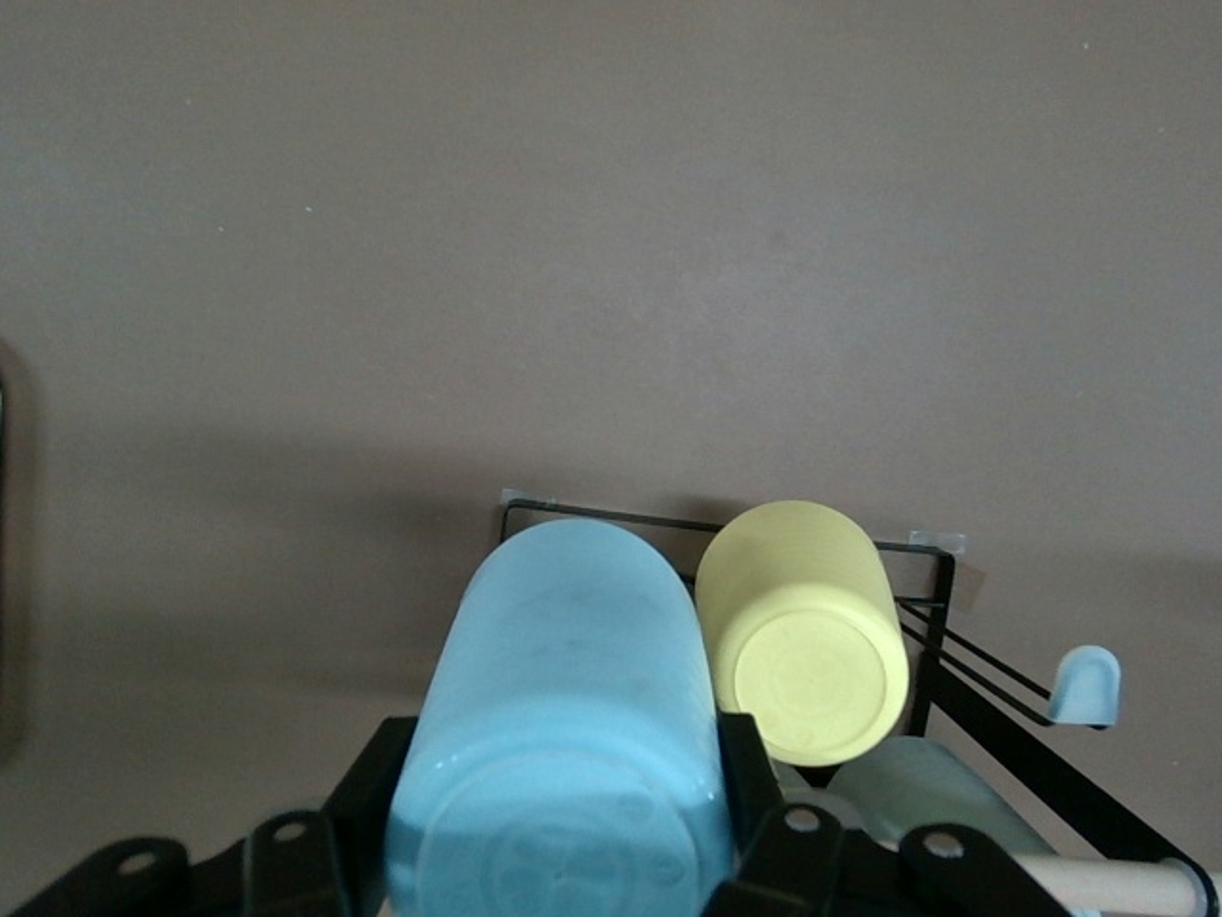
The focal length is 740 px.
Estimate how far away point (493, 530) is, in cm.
36.5
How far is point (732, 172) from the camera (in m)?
0.352
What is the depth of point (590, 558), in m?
0.178
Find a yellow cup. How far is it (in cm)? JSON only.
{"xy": [795, 610], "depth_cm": 20.7}
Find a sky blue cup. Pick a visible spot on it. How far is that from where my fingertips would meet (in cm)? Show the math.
Where the fingertips would meet: pixel (570, 746), depth ≈ 16.4 cm
Sky blue cup: pixel (562, 791), depth ≈ 11.4 cm
Forward = object depth - fingertip depth = 11.4 - 16.4 = -5.0 cm
Right of the fingertips ≈ 0.2 cm
Down from the fingertips ≈ -1.2 cm
Straight-line distance = sqrt(forward^2 + right^2 + down^2) = sqrt((-5.0)^2 + 0.2^2 + (-1.2)^2) = 5.1 cm
